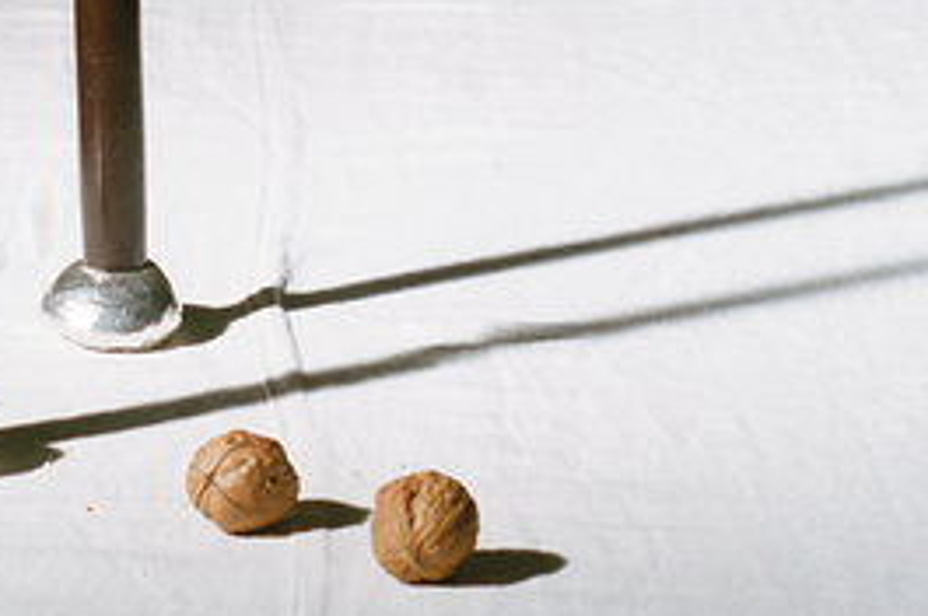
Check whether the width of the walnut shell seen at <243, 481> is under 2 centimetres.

no

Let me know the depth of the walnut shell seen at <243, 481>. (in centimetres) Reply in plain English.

As far as I can tell, the walnut shell seen at <243, 481> is 93.6 centimetres from the camera.

